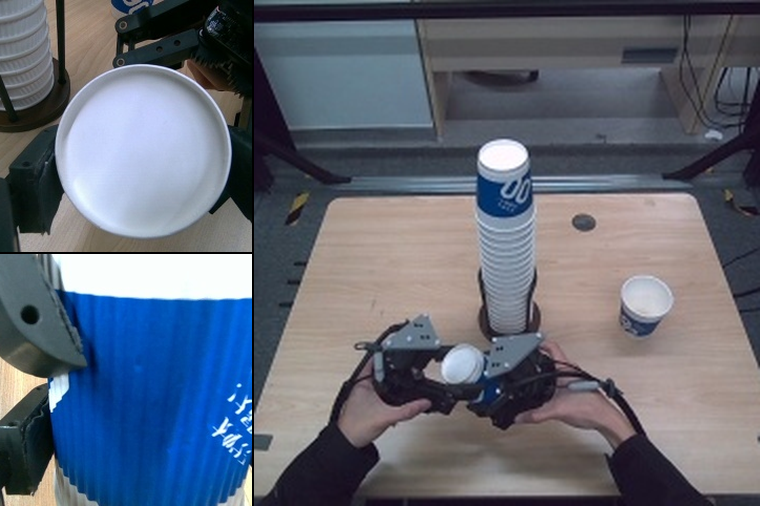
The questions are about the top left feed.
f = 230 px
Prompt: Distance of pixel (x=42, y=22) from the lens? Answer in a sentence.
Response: Seen from the camera, pixel (x=42, y=22) lies at a depth of 0.168 m.

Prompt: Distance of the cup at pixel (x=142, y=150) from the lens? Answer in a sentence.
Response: Seen from the camera, the cup at pixel (x=142, y=150) lies at a depth of 0.076 m.

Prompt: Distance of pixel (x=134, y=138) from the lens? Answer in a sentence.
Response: Seen from the camera, pixel (x=134, y=138) lies at a depth of 0.076 m.

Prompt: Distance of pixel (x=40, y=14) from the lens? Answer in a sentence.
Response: Seen from the camera, pixel (x=40, y=14) lies at a depth of 0.163 m.

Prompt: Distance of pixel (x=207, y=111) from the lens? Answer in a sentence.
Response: Seen from the camera, pixel (x=207, y=111) lies at a depth of 0.076 m.

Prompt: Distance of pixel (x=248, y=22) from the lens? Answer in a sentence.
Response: Seen from the camera, pixel (x=248, y=22) lies at a depth of 0.101 m.

